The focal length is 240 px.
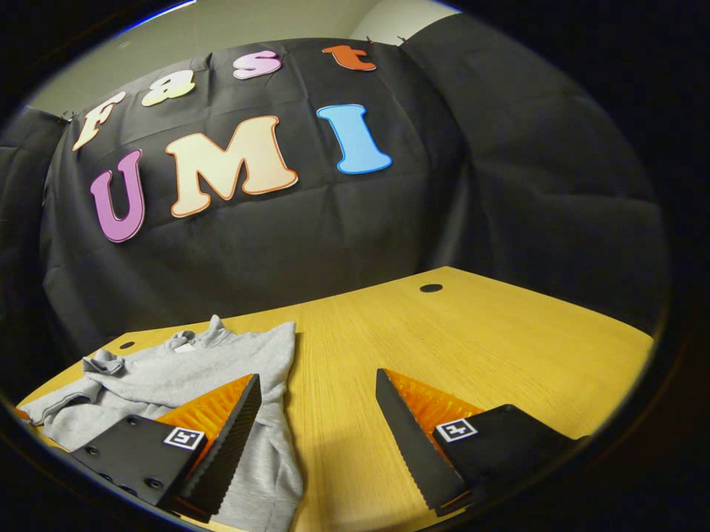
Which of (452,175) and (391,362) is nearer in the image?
(391,362)

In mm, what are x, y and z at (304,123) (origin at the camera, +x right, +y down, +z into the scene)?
(-133, -506, 600)

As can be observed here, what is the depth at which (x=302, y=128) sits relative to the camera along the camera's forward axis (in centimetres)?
60.1

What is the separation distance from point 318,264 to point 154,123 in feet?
2.700

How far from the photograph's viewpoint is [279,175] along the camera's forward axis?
0.599 m

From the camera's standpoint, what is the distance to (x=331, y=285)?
68.1cm

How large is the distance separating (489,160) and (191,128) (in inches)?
40.53

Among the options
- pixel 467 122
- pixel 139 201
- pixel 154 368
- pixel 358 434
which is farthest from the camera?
pixel 467 122

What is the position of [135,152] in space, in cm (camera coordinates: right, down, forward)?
(-68.2, -44.4, 42.5)

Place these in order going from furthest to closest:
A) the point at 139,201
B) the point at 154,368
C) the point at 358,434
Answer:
the point at 139,201
the point at 154,368
the point at 358,434

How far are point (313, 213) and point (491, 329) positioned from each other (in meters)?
0.536

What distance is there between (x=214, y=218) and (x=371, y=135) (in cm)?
56.6

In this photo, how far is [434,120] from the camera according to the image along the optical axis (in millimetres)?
718

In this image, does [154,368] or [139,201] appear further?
[139,201]

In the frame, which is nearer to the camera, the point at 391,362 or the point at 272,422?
the point at 272,422

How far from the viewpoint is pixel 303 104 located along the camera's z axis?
23.34 inches

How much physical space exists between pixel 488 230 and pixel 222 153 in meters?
0.972

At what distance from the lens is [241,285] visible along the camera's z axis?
24.04 inches

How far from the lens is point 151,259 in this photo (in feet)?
1.693

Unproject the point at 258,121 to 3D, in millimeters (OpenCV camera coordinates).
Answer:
(-270, -513, 558)

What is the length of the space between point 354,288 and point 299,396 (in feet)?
1.576

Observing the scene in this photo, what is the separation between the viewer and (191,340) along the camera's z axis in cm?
40.7

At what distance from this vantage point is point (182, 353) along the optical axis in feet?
1.089
